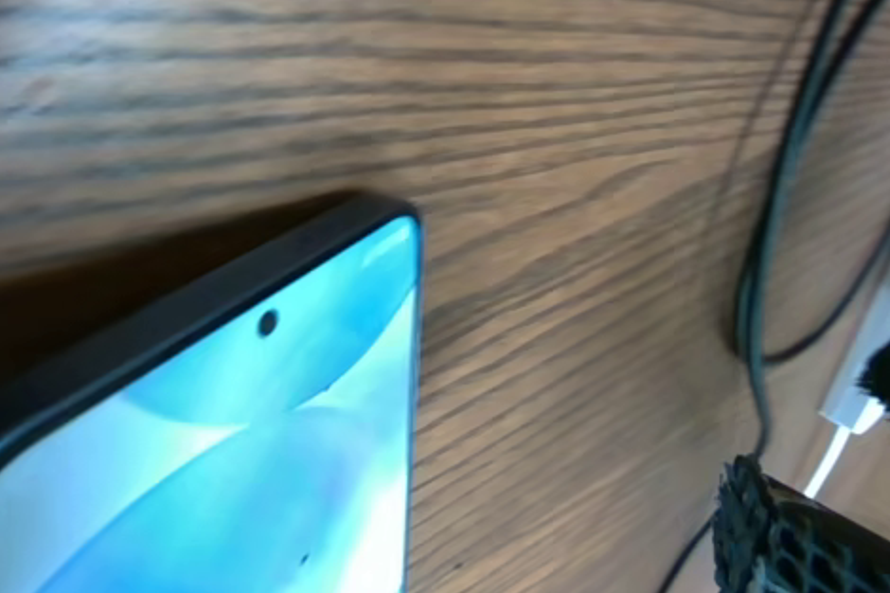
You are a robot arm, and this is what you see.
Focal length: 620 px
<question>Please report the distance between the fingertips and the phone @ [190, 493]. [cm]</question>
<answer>3.5</answer>
